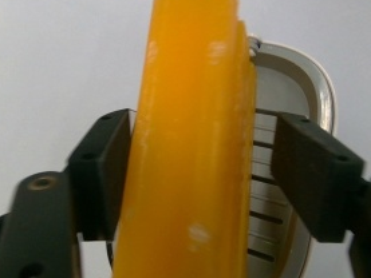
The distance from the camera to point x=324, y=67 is 0.184 m.
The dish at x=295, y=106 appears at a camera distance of 0.111 m.
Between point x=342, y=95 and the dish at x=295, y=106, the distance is 0.090 m.
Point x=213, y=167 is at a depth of 0.071 m.
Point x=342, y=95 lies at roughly 0.180 m from the camera.
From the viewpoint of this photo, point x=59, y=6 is 0.208 m away.
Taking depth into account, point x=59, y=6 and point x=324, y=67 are 0.187 m apart.
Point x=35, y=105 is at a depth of 0.193 m.
